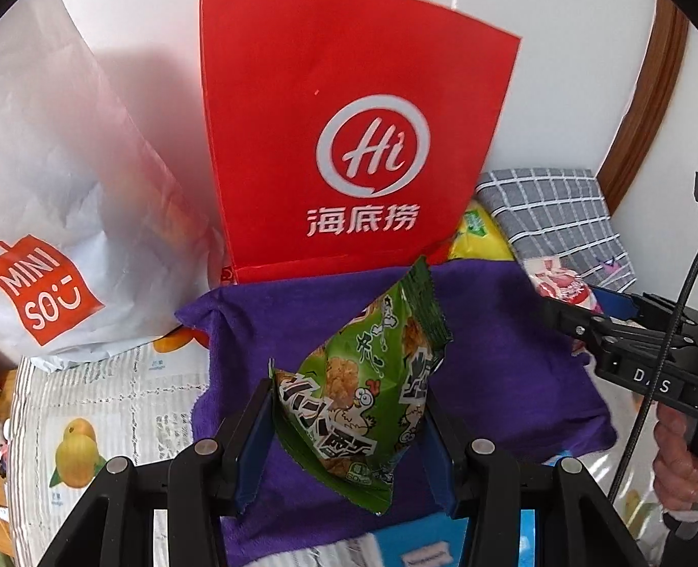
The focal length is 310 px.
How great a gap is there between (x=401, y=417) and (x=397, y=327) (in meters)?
0.03

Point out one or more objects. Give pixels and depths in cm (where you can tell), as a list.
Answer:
- fuzzy purple cloth (500, 360): 27.7 cm
- white crumpled plastic bag (43, 182)
- fruit-printed table cover (94, 411): 19.1 cm
- red paper bag (349, 131): 19.4 cm
- crinkled green foil snack packet (363, 387): 9.3 cm

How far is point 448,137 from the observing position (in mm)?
219

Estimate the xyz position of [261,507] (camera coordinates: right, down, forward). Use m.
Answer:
(-0.056, 0.141, 0.157)

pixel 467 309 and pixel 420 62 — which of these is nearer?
pixel 420 62

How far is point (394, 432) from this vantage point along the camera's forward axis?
94mm

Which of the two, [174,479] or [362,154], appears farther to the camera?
[362,154]

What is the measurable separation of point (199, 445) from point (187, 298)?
20.7 centimetres

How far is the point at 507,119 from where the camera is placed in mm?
338

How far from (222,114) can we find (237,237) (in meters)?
0.10

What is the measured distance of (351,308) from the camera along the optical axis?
292 mm

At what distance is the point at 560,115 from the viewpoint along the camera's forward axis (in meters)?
0.35

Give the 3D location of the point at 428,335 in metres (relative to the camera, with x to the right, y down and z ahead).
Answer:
(0.026, 0.017, 0.102)

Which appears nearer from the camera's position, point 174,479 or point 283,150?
point 174,479

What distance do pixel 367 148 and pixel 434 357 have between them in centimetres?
16.0

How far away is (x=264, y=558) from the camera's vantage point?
14.4 cm

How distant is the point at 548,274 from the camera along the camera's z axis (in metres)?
0.19

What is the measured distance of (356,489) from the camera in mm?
94
